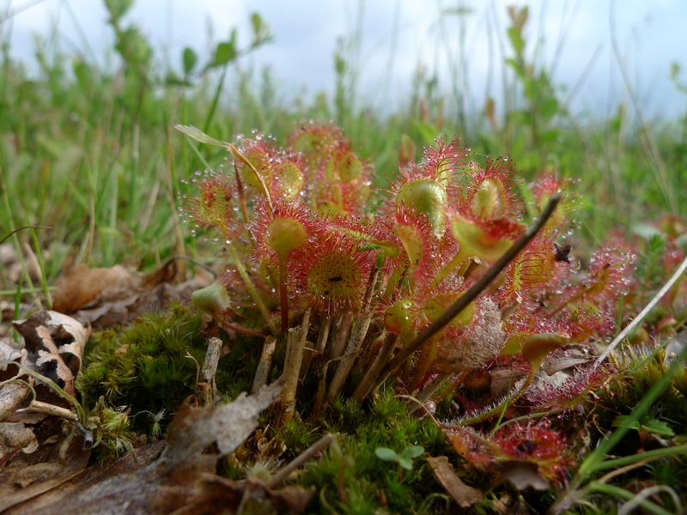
Distance from the round sundew leaf near x=425, y=201 to the small green seedling near x=400, y=457? Answer: 4.2 cm
